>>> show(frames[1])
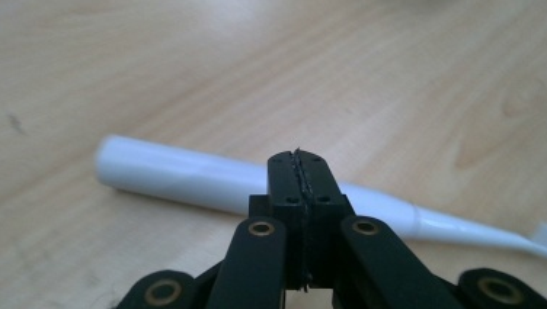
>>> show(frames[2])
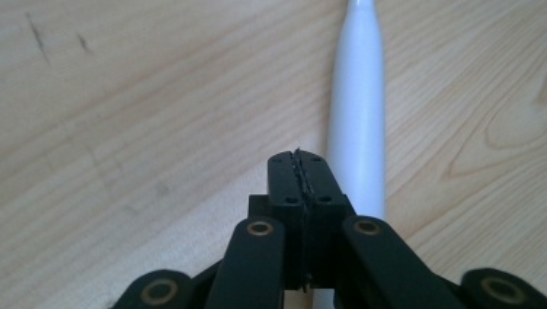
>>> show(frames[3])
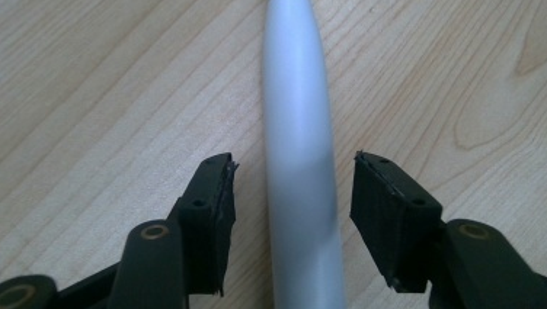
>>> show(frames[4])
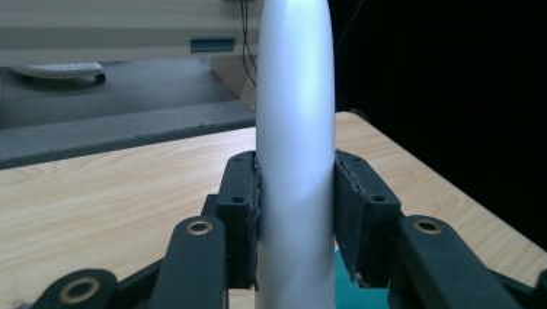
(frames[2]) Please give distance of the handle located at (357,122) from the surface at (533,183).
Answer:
9.1 centimeters.
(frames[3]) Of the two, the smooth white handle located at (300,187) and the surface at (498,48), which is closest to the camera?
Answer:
The smooth white handle located at (300,187).
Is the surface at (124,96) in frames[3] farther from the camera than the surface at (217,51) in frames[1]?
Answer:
No.
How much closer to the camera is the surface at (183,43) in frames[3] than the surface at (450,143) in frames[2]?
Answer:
2.9 centimeters.
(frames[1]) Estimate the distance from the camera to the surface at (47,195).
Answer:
15.2 centimeters.
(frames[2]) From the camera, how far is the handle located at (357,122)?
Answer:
14.1 centimeters.
